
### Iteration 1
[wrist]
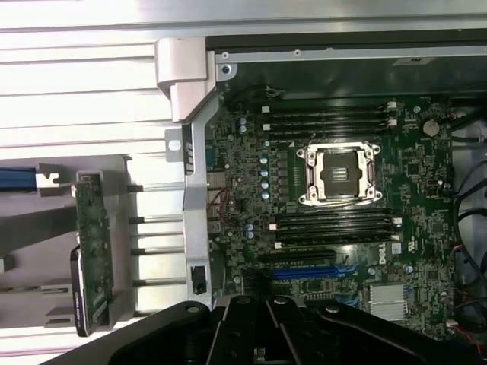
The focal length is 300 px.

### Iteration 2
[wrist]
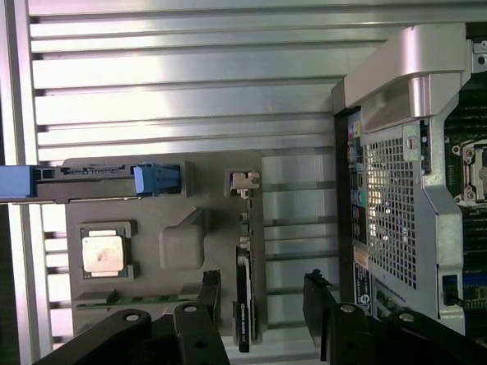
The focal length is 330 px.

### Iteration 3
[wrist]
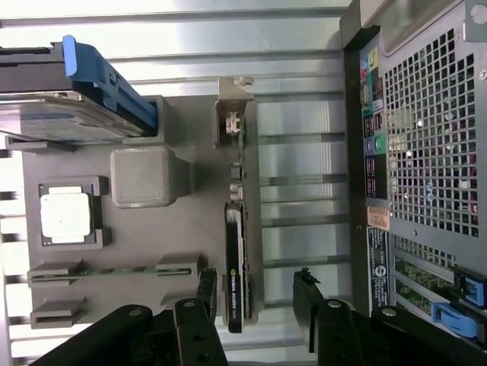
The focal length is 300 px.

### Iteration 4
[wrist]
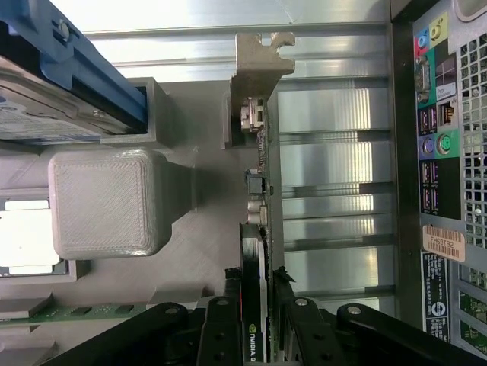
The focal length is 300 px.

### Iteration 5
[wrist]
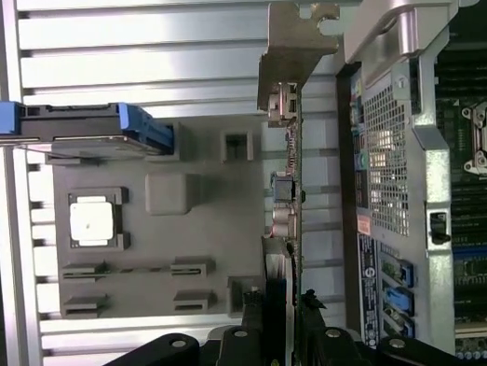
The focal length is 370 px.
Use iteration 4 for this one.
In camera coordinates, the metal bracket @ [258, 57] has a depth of 9.9 cm.
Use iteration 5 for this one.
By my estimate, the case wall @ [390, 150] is 27.7 cm from the camera.
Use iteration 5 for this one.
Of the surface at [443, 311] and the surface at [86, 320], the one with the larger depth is the surface at [86, 320].
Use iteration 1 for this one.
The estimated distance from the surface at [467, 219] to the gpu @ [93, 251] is 44.7 cm.
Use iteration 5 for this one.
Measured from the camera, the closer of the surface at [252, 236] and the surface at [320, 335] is the surface at [320, 335].
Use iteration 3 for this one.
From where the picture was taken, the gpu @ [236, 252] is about 20.7 cm away.
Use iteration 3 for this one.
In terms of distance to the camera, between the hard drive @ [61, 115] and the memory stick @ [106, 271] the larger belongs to the memory stick.
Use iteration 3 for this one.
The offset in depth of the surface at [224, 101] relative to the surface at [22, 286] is -11.9 cm.
